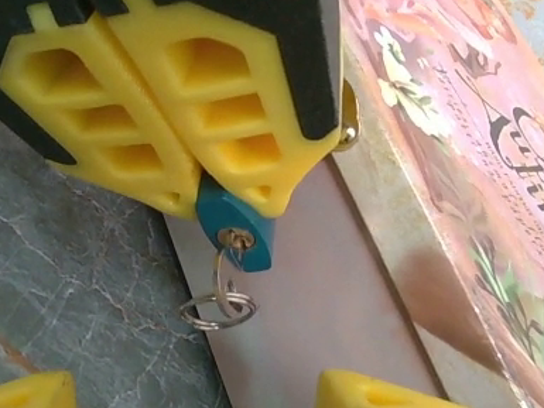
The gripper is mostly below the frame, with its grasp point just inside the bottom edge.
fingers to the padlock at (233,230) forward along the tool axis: 2.5 centimetres.
